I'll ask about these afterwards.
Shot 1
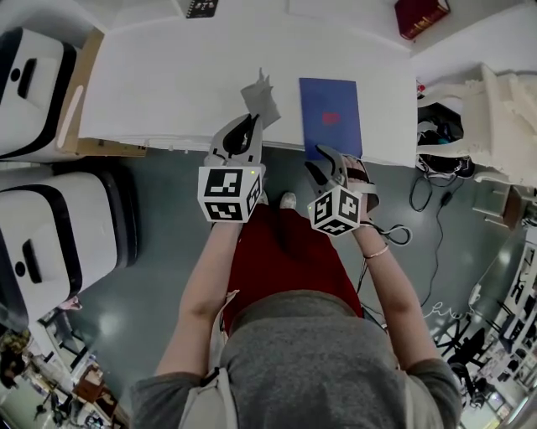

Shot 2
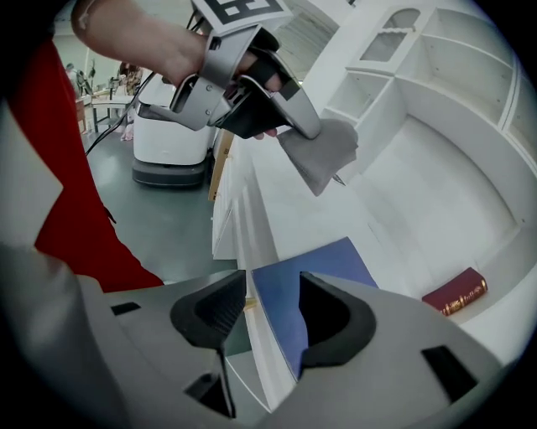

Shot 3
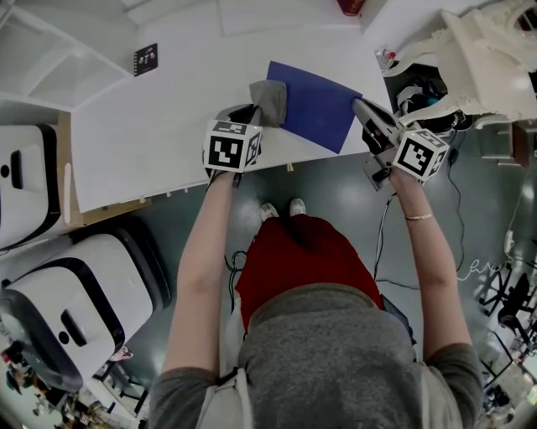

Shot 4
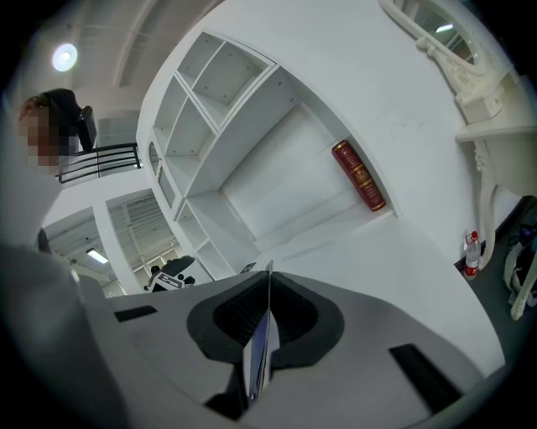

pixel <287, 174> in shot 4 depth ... 59 centimeters
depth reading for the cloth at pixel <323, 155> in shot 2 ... 15 centimeters
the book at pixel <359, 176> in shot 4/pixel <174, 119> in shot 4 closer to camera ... the book at pixel <359, 176> in shot 4
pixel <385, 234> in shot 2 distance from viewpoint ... 37 centimeters
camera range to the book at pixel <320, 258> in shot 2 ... 15 centimeters
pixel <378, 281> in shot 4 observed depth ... 15 centimeters
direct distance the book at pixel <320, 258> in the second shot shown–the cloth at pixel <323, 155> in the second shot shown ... 13 centimeters
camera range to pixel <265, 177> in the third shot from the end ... 23 centimeters
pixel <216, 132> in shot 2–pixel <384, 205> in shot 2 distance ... 141 centimeters
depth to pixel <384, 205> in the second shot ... 45 centimeters
